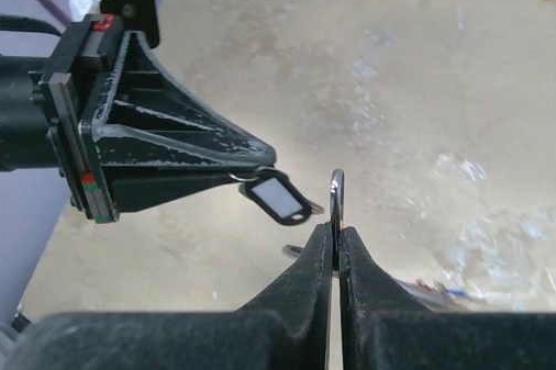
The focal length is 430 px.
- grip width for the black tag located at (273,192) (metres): 0.020
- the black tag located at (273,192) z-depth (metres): 0.223
